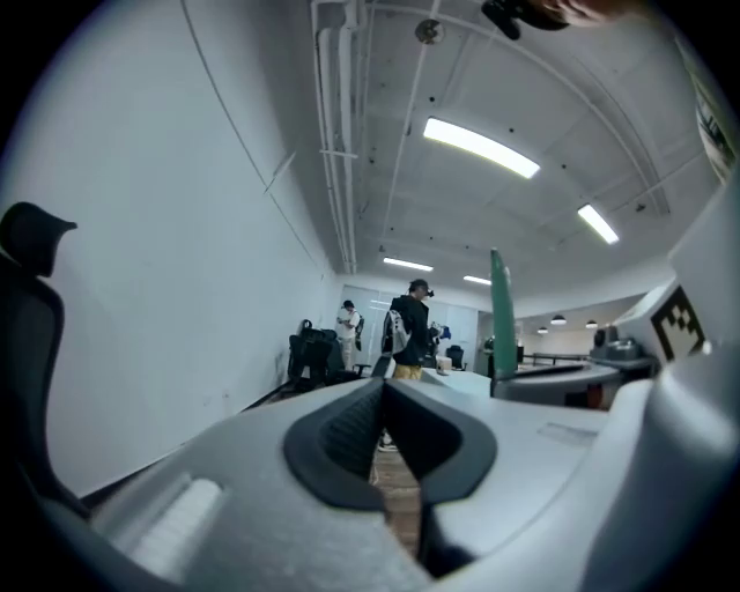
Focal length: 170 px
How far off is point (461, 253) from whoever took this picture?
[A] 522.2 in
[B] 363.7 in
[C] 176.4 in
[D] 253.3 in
[C] 176.4 in
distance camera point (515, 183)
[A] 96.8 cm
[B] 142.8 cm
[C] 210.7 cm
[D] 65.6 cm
[C] 210.7 cm
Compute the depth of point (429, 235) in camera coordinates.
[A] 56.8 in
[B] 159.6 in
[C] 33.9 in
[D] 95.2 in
[B] 159.6 in
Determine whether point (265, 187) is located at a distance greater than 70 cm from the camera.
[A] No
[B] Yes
[B] Yes
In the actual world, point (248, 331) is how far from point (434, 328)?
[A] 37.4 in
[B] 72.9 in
[B] 72.9 in
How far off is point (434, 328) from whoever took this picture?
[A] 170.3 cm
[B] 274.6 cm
[A] 170.3 cm
